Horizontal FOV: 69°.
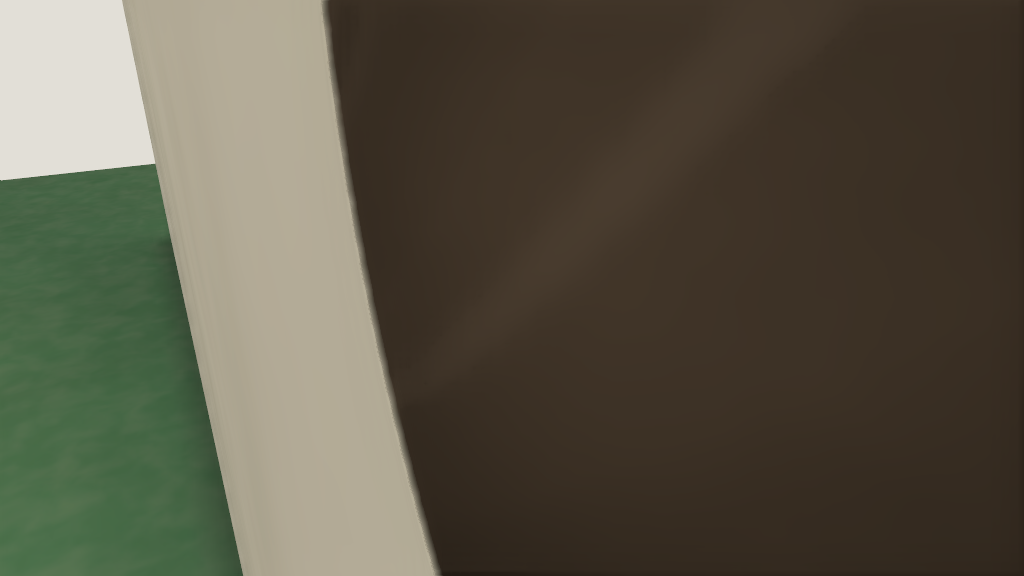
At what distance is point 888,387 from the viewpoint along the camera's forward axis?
0.066m

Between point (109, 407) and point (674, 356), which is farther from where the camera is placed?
point (109, 407)

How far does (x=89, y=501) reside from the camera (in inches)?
31.85

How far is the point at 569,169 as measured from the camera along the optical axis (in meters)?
0.109

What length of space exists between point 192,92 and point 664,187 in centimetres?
5.2

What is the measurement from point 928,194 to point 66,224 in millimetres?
1808

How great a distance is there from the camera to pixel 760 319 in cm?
7.8

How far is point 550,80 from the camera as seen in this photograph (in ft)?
0.357

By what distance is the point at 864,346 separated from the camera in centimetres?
6.7

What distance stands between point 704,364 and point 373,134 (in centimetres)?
13.6

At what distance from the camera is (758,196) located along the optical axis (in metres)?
0.075

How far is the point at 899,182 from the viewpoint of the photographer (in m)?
0.061

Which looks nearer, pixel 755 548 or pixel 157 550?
pixel 755 548

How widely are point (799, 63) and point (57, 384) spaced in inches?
45.67

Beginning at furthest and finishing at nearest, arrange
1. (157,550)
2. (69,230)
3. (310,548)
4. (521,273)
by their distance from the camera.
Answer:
1. (69,230)
2. (157,550)
3. (521,273)
4. (310,548)

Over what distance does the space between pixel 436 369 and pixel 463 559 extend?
0.173 feet

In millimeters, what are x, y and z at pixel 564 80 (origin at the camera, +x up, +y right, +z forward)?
(29, 7, 105)

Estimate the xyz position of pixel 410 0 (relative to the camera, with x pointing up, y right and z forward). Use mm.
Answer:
(60, -21, 155)

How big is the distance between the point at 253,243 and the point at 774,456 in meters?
0.061

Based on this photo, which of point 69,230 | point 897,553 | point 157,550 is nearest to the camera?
point 897,553

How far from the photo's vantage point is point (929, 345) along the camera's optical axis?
0.200 ft

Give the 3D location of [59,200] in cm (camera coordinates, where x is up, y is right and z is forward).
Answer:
(20.2, -104.4, 171.6)

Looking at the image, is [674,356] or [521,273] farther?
[521,273]
